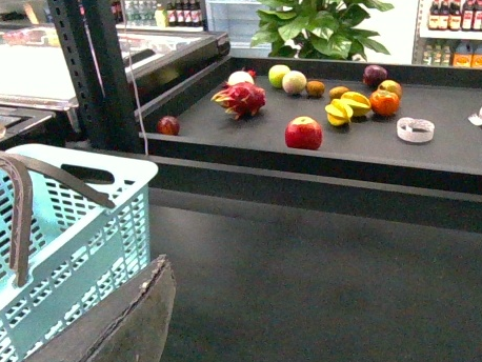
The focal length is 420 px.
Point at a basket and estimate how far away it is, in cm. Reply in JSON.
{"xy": [87, 247], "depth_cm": 49.1}
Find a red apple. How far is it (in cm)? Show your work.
Position in the image: (303, 129)
Edge pixels: (285, 130), (321, 134)
Size in pixels = √((321 - 285)² + (134 - 130)²) = 36 px
Physical size ≈ 9.2 cm
Depth = focal length · physical size / size in pixels = 420 · 9.2 / 36 = 107.3 cm
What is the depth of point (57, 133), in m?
0.986
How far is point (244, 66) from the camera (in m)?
1.639
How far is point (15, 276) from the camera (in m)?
0.379
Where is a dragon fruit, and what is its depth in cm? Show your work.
Position in the image: (242, 98)
Edge pixels: (227, 86), (257, 111)
Size in pixels = √((257 - 227)² + (111 - 86)²) = 39 px
Physical size ≈ 11.7 cm
Depth = focal length · physical size / size in pixels = 420 · 11.7 / 39 = 126.0 cm
